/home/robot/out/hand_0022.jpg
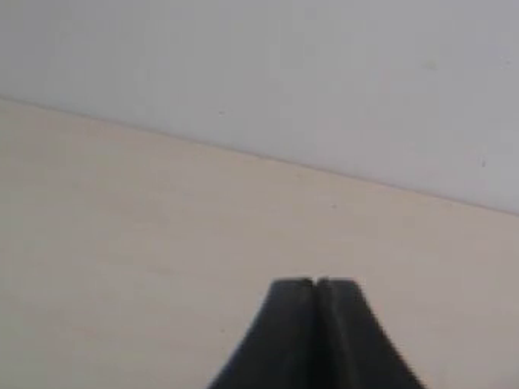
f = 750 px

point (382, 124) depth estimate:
27in
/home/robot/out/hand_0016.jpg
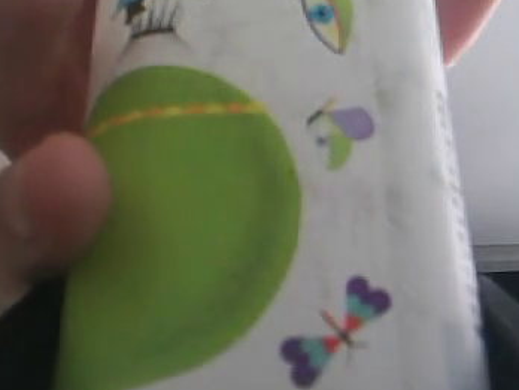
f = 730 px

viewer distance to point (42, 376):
4in
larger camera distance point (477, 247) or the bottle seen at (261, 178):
Point (477, 247)
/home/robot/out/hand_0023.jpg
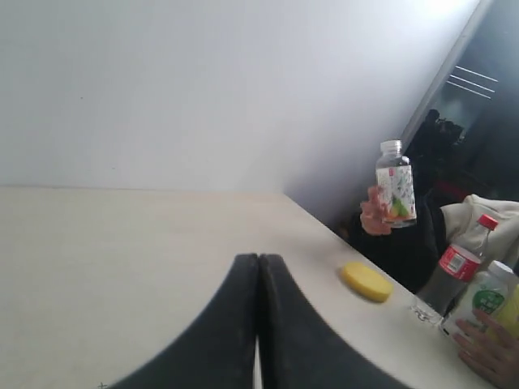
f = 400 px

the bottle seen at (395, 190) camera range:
29in
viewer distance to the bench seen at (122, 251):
24in
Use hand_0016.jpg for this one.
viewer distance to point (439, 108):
4in
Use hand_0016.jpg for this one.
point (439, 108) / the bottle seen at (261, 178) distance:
1in
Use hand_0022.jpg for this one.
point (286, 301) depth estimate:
4in
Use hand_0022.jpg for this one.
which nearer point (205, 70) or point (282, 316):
Point (282, 316)
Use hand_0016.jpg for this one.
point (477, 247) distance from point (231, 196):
43in
